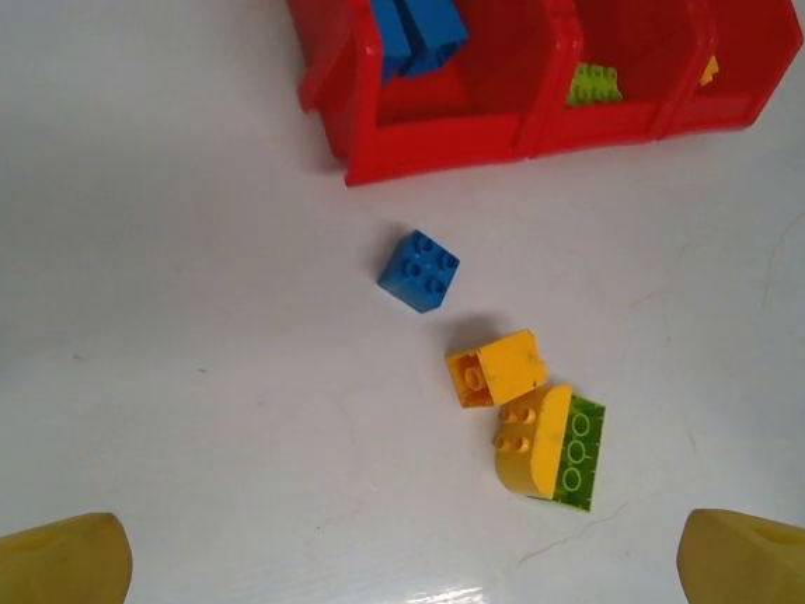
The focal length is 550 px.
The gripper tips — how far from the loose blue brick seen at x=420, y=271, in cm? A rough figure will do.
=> 20
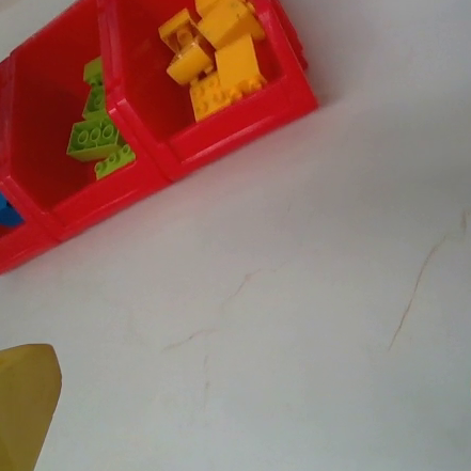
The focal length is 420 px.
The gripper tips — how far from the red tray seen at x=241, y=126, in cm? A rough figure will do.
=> 21
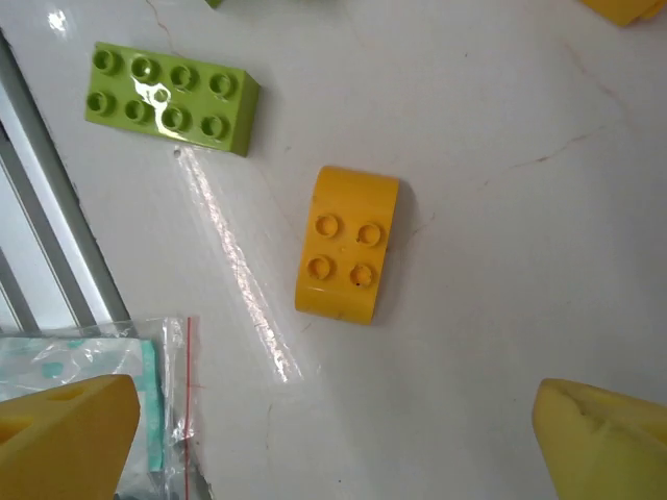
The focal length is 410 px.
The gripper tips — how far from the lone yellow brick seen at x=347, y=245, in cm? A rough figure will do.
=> 7
